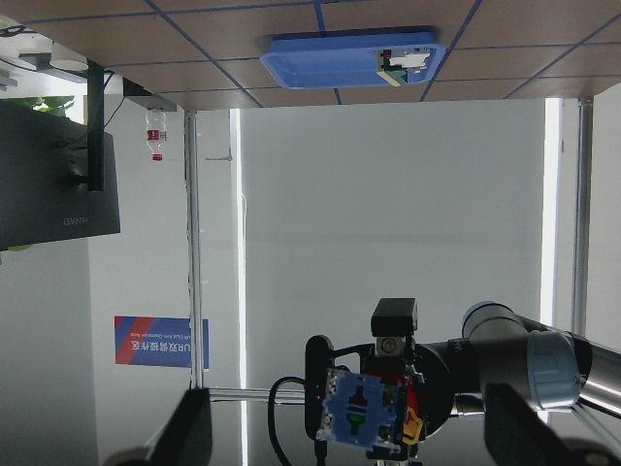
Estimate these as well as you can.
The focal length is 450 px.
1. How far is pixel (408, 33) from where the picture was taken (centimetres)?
77.4 cm.
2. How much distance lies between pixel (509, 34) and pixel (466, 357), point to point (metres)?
0.623 m.
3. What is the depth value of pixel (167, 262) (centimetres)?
265.0 cm.
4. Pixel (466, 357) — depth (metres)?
0.464 m.
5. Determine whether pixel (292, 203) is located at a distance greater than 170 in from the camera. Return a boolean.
False
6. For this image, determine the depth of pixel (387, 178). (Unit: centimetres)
248.9 cm.
